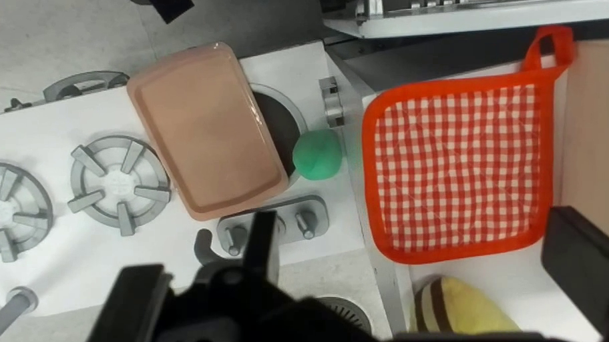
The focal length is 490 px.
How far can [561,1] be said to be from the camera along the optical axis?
0.205 metres

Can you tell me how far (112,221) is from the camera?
0.692 m

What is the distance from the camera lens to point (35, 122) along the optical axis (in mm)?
668

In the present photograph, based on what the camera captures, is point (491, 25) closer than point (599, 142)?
Yes

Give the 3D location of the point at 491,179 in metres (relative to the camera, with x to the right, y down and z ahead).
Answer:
(0.108, 0.005, 0.279)

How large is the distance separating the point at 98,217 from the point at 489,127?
1.909 ft

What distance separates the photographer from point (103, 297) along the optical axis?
2.437 ft

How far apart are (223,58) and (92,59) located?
0.593m

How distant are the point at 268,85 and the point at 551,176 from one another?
16.91 inches

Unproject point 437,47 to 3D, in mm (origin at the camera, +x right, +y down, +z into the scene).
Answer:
(115, -107, 419)

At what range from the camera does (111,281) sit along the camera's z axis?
733 mm

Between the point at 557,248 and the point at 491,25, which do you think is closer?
the point at 557,248

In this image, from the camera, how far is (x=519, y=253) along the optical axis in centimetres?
29.4

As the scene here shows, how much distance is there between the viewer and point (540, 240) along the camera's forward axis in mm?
293

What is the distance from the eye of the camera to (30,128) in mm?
670

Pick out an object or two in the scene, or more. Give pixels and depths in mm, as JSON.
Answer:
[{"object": "oven mitt", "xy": [459, 169], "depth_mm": 277}, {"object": "box", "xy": [599, 137], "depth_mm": 237}]

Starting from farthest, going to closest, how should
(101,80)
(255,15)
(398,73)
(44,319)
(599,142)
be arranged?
(44,319) → (255,15) → (101,80) → (398,73) → (599,142)

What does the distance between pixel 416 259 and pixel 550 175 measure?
9.0 cm
